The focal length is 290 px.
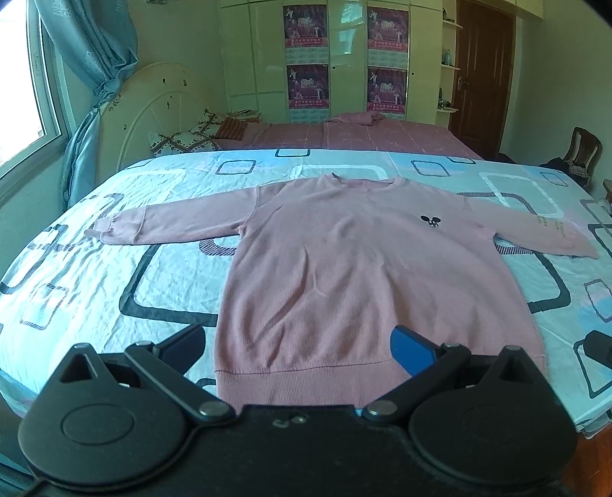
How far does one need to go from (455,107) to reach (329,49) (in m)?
1.64

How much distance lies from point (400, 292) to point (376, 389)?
6.07 inches

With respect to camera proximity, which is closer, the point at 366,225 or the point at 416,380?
the point at 416,380

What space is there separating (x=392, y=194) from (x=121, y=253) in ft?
1.93

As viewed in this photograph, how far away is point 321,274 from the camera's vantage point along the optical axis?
42.8cm

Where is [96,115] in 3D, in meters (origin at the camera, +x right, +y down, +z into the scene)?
(-0.828, -0.588, 0.835)

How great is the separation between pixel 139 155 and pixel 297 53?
5.882 feet

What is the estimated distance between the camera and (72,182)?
2.649ft

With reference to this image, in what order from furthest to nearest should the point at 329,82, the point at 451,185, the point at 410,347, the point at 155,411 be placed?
the point at 329,82, the point at 451,185, the point at 410,347, the point at 155,411

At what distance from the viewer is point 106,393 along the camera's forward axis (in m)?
0.06

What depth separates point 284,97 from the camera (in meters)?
2.38

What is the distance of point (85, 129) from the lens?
810mm

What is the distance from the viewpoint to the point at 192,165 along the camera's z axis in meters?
0.79

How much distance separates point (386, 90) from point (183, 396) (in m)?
2.84

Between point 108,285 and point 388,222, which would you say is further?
point 388,222

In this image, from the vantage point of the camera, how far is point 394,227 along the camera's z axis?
516mm

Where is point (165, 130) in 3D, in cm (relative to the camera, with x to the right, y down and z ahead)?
(-76.7, -73.9, 139.0)

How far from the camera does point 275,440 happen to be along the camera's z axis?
0.05 meters

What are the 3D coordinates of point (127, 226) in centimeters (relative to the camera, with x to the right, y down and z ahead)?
(-37.6, -7.2, 54.3)

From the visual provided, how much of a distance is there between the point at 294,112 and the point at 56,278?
254.4 centimetres

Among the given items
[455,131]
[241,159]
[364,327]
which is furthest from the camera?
[455,131]

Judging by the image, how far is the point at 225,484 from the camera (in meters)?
0.04
